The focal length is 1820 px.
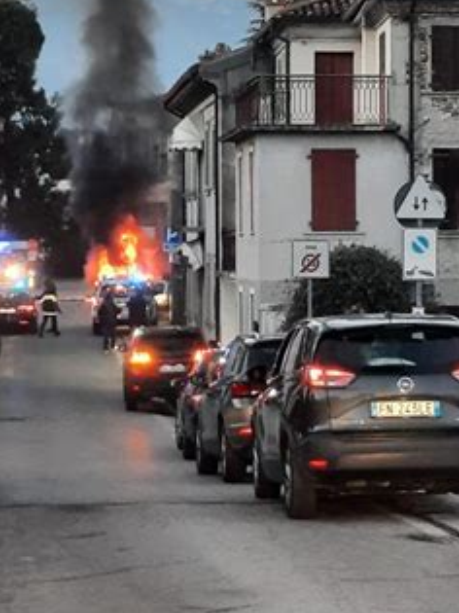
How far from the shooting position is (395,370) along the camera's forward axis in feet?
47.3

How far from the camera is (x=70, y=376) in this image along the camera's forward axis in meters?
46.9

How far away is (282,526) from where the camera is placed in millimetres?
14687

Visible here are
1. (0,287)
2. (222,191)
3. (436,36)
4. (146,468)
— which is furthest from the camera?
(0,287)

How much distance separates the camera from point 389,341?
14.5 m

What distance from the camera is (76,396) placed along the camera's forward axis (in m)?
40.2

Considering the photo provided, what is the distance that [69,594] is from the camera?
1108 centimetres

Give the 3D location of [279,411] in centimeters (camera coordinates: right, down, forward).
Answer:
(42, 90, 1563)

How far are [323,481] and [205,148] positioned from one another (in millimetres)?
46317

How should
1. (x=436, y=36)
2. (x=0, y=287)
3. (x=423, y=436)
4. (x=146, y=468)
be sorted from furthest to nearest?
(x=0, y=287)
(x=436, y=36)
(x=146, y=468)
(x=423, y=436)

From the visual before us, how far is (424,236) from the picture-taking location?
19167 millimetres

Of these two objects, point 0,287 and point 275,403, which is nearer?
point 275,403

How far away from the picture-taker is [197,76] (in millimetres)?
58931

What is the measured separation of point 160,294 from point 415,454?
58946 mm

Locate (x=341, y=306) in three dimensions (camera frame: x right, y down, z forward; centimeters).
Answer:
(251, 0, 4082)

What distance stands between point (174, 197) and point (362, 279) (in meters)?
37.4

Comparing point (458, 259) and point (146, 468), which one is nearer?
point (146, 468)

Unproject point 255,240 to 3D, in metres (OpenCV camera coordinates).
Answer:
(0.65, -1.65, 45.27)

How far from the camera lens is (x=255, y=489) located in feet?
56.9

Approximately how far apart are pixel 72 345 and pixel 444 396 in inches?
1909

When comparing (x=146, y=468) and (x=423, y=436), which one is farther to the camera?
(x=146, y=468)

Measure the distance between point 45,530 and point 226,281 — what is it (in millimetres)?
39001

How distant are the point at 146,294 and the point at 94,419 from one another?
32479 millimetres
